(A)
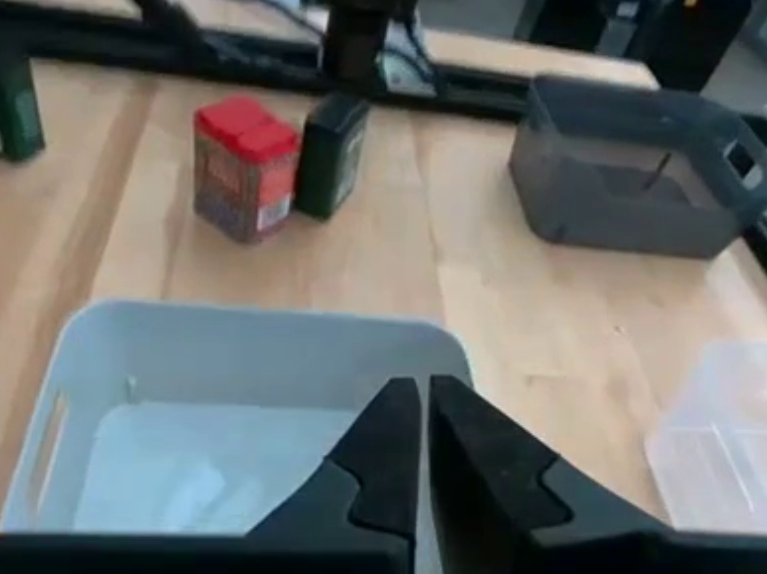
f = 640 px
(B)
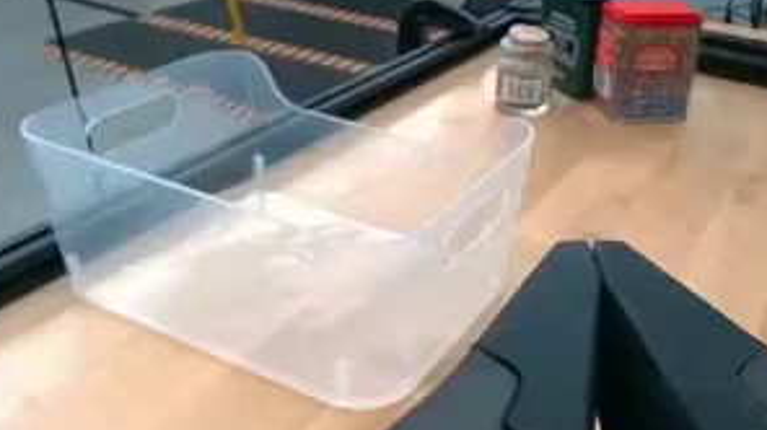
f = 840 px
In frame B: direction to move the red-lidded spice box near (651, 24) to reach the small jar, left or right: left
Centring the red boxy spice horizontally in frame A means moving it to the right.
